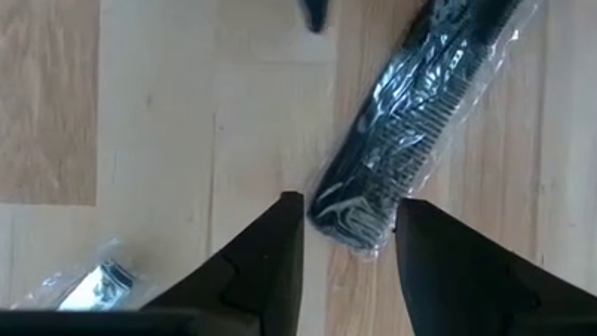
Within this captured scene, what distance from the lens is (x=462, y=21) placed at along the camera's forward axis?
169mm

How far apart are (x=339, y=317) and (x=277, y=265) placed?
0.406 feet

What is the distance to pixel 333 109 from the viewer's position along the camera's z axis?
0.177 meters

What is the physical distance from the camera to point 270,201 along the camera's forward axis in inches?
7.15

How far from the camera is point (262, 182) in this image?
7.12 inches

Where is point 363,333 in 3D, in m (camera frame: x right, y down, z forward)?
(0.024, 0.062, 0.187)

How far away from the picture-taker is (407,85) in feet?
0.569

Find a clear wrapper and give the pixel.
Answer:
(423, 100)

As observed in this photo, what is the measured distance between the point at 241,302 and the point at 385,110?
12.5 centimetres

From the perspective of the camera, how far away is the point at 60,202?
183 millimetres

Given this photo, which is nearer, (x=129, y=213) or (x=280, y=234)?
(x=280, y=234)

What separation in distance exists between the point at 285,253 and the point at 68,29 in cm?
14.3

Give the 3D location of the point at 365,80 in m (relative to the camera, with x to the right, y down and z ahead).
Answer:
(0.025, -0.032, 0.176)

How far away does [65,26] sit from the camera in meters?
0.175

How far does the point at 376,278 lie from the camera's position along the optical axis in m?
0.185

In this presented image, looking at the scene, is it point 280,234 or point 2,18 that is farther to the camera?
point 2,18

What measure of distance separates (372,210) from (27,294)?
5.26 inches
